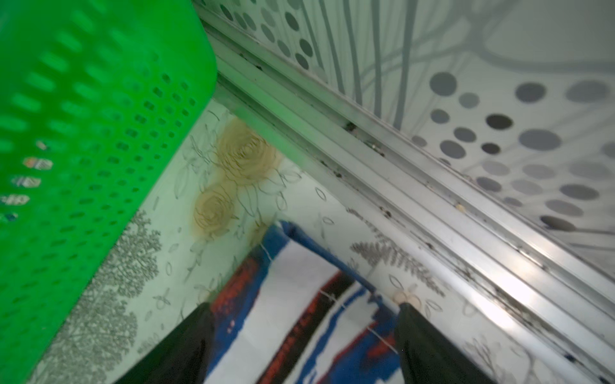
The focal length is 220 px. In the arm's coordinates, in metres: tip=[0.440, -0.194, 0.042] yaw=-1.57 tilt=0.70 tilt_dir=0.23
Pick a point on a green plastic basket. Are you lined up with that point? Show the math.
Green plastic basket: pixel (107, 67)
Going straight down, the gripper lands at: (313, 302)
Gap right in the image ≈ -0.072 m
Gap up in the image ≈ 0.091 m
Image right, in the arm's axes = (cos(yaw), sin(yaw)) = (cos(-1.57), sin(-1.57)) = (0.001, -1.000)
Image up, in the arm's axes = (-sin(yaw), cos(yaw)) = (1.000, 0.001)
Move = gap right × image right + gap up × image up = -0.072 × (0.001, -1.000) + 0.091 × (1.000, 0.001) = (0.091, 0.072) m
Goal = tip + move = (0.440, -0.194) + (0.091, 0.072) = (0.531, -0.122) m
Distance to move = √(0.091² + 0.072²) = 0.116 m
Lined up (within 0.02 m)? 0.116 ≥ 0.02, so no
